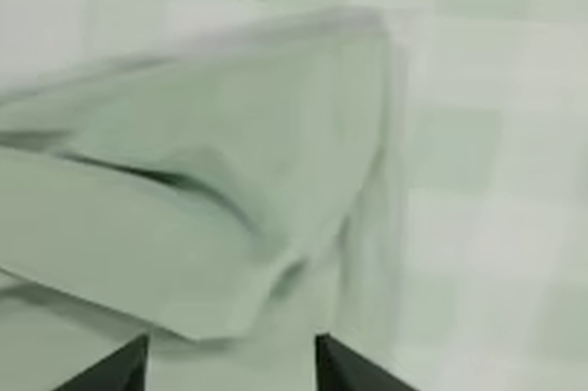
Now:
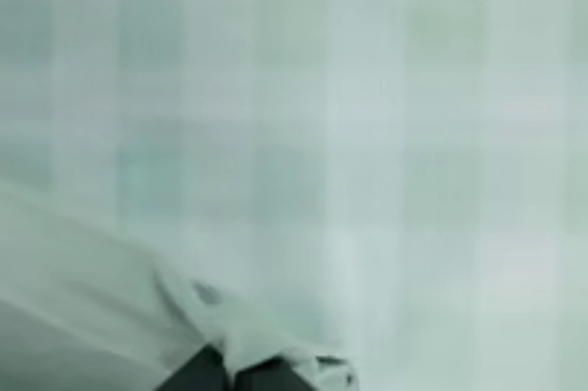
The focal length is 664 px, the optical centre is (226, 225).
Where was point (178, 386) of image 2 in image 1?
on the gripper
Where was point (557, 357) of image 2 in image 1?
[567, 360]
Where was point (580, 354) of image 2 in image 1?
out of view
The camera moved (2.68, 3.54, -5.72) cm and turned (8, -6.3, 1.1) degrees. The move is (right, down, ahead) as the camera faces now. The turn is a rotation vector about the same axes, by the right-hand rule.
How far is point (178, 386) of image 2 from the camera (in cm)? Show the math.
Match in image 1: it moves with the camera, so can't triangulate
Estimated depth ≈ 15.3 cm
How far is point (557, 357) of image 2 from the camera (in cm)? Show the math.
Match in image 1: (567, 360)
Lens distortion: small
Corrected for the turn = (567, 360) rotated by (-8, 6.3, -1.1) degrees = (686, 465)
Shift in x = 686 - 557 = 129 px
Pixels from centre = 686 - 226 = 460 px
Depth = (focal length * move right - pixels from centre * move ahead) / shift = (664 * 2.68 - 460 * (-5.72)) / 129 = (1779.52 - (-2631.2)) / 129 = 4410.72 / 129 = 34.2 cm
